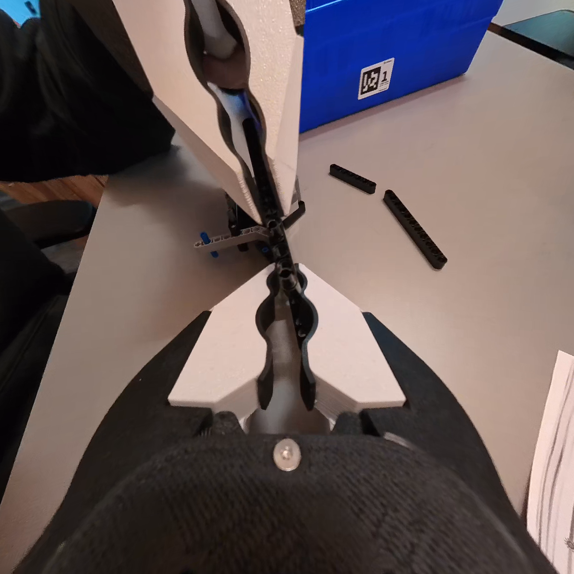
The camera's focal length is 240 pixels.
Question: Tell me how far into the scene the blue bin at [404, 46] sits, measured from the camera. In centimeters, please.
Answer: Approx. 25.7 centimeters

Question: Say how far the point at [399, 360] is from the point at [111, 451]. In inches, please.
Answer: Approx. 3.1 inches

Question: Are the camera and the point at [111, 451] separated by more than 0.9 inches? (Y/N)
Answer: Y

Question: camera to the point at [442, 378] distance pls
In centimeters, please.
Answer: Approx. 14.5 centimeters

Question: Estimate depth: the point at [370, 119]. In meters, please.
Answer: Approx. 0.293 meters

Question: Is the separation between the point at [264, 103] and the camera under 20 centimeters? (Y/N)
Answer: Y

